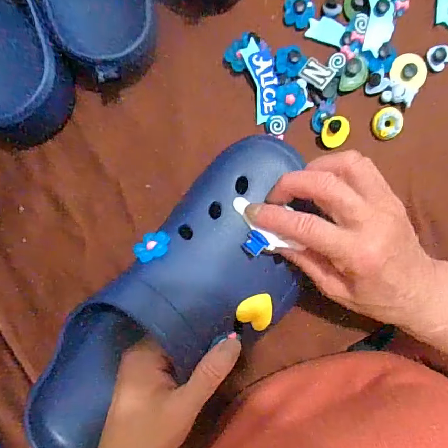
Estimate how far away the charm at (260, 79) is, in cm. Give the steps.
Edge pixels: (250, 36), (269, 117)
Real span ≈ 6.7 cm
Span in the image = sqrt((269 - 250)^2 + (117 - 36)^2) = 83 px
Focal length ≈ 400 px
Depth = focal length * real span / span in the image = 400 * 6.7 / 83 = 32.3 cm
